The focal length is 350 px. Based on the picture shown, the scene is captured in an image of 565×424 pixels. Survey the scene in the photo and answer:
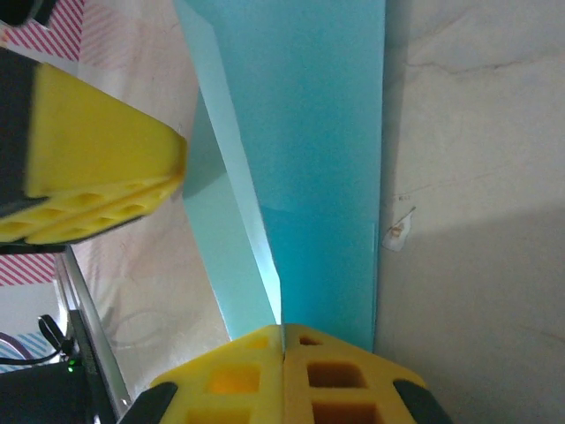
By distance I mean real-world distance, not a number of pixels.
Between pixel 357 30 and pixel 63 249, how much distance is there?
0.140m

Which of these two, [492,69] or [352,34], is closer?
[492,69]

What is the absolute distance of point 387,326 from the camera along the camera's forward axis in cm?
8.0

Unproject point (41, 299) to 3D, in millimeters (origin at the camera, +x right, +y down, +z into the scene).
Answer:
(-387, 140, 562)

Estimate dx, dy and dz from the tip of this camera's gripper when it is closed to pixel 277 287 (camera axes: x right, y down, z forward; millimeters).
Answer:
(-2, -13, 10)

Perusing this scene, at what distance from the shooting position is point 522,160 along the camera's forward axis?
0.061m

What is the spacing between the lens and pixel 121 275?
253mm

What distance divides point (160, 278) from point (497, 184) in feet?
0.565

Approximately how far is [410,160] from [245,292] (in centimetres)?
7.3

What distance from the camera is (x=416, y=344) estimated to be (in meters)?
0.075

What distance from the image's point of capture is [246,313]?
0.122 meters

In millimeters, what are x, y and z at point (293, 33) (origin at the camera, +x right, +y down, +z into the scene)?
(4, -52, 100)

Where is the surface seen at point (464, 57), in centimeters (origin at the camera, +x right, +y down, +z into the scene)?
(3.7, -3.1, 6.9)

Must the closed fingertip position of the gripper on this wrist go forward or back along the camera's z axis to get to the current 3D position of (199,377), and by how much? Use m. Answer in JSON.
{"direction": "back", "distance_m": 0.027}

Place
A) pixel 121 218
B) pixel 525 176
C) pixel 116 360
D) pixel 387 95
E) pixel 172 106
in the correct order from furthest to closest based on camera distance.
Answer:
pixel 116 360
pixel 172 106
pixel 121 218
pixel 387 95
pixel 525 176

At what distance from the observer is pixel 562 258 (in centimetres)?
5.6

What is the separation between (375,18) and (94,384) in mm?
318

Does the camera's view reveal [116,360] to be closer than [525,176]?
No

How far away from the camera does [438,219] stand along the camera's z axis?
0.072 meters

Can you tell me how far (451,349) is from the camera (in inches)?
2.71

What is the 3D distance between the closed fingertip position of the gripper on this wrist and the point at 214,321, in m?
0.059

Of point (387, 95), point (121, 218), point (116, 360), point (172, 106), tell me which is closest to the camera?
point (387, 95)

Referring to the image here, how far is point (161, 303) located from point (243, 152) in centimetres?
10.8

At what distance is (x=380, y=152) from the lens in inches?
3.28

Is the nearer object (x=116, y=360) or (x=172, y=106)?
(x=172, y=106)

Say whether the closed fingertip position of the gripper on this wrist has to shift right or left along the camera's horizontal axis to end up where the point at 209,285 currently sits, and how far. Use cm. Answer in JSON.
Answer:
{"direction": "left", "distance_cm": 3.1}

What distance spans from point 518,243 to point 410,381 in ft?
0.103
